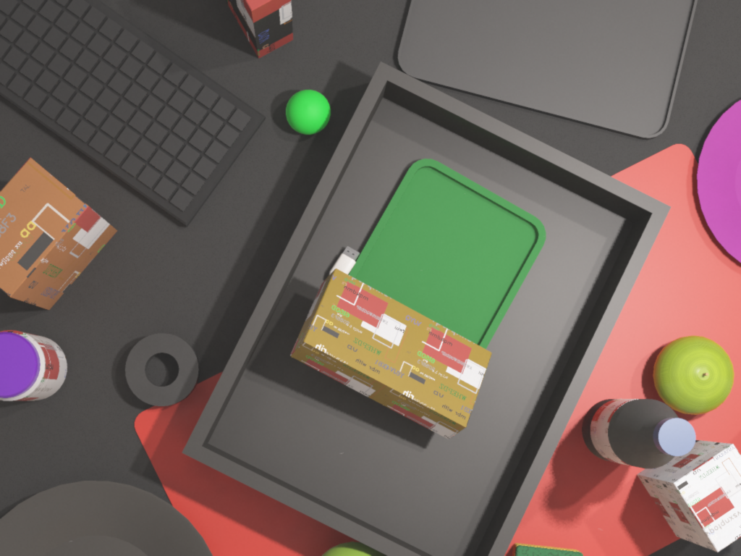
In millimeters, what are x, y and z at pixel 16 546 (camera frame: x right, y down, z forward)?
(-329, 250, 1262)

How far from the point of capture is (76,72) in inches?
51.17

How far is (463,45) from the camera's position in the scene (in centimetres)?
133.3

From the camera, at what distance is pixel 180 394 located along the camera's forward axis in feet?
4.18

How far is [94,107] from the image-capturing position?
51.08 inches

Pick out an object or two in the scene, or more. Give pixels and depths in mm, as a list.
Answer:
- box [392,354]: 1221 mm
- bottle [636,432]: 1137 mm

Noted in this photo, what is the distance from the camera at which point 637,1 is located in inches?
52.93

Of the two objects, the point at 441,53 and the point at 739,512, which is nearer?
the point at 739,512

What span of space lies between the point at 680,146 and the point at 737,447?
297mm

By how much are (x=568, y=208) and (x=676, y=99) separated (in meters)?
0.15

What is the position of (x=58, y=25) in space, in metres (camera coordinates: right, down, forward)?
(-0.300, -0.242, 1.303)

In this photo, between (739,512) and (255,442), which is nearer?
(739,512)

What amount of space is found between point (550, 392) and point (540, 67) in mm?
318

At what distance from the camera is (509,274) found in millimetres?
1311

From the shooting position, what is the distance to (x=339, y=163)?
124.3cm

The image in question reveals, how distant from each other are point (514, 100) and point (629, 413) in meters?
0.34

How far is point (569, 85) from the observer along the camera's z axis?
1334 millimetres
